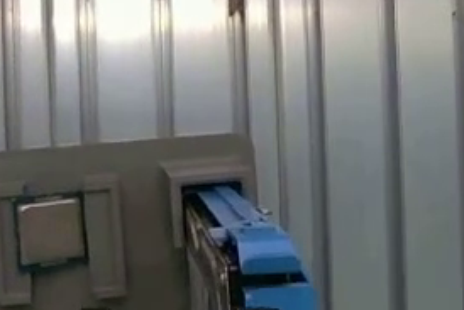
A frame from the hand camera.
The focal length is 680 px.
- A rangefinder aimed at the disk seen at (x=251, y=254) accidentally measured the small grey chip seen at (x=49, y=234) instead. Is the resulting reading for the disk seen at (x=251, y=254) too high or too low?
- too high
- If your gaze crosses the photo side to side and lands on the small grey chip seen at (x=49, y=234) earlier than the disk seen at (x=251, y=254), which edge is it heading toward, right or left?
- right
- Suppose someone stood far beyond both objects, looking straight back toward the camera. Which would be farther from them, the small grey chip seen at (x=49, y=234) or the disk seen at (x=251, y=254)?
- the disk
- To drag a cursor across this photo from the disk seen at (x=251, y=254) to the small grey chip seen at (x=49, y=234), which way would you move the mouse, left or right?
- left
